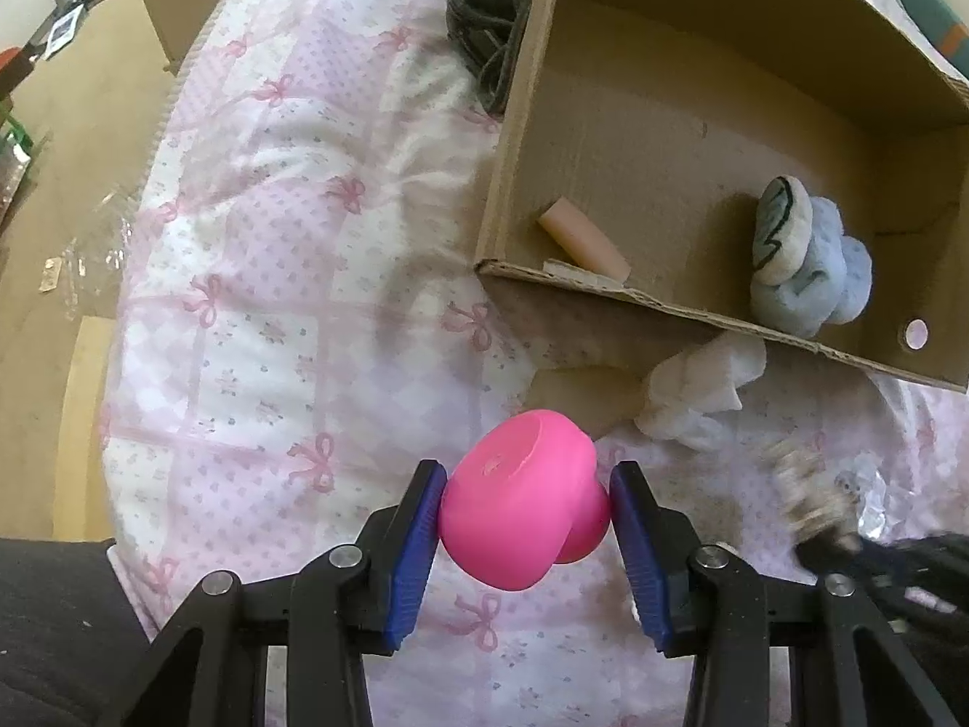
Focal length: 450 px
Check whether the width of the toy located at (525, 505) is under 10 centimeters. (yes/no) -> yes
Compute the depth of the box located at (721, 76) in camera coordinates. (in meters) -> 0.218 meters
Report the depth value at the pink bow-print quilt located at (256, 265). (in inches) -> 6.7 inches
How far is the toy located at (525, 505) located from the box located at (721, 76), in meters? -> 0.267 meters
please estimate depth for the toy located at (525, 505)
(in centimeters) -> 8.9 centimeters
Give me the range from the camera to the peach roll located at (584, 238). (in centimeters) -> 20.6 centimeters
